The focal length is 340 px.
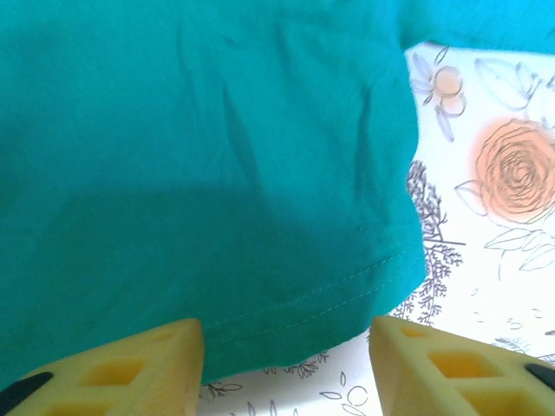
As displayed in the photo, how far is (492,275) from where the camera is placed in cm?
12.4

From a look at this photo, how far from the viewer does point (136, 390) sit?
5.9cm

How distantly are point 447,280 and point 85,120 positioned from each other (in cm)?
13.1

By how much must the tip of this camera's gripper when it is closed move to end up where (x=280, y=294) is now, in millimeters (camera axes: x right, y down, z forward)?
(-2, -7, 16)

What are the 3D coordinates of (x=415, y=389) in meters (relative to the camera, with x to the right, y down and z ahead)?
(0.026, 0.035, 0.064)

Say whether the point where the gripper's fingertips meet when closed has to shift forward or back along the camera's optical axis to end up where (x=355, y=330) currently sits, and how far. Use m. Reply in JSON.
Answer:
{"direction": "forward", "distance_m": 0.020}

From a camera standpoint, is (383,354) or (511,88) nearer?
(383,354)

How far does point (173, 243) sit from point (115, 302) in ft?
0.082

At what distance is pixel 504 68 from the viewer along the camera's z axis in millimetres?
122

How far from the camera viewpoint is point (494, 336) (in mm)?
125

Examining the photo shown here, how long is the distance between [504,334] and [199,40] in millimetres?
149

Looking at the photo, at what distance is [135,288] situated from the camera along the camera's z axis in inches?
4.09

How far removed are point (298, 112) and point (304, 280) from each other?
0.179ft

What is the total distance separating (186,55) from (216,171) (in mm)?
37

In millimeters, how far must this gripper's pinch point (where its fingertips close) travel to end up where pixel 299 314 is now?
16

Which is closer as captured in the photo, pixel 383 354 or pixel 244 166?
pixel 383 354

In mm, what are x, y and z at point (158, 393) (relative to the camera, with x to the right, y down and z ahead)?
(-23, 35, 63)

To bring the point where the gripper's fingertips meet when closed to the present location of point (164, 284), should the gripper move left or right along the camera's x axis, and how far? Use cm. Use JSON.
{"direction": "left", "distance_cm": 3.8}

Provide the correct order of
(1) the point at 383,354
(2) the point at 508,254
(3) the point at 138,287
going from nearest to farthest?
(1) the point at 383,354 → (3) the point at 138,287 → (2) the point at 508,254

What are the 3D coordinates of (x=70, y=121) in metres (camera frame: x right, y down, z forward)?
(-0.063, -0.026, 0.100)

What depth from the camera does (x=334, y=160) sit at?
0.111 metres

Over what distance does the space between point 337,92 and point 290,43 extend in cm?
2.2

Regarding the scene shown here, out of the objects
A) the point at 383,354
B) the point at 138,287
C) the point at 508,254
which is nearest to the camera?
the point at 383,354

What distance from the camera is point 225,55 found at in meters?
0.106

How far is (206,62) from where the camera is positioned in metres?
0.105

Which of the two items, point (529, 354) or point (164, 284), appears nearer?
point (164, 284)

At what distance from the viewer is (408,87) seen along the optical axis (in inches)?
4.54
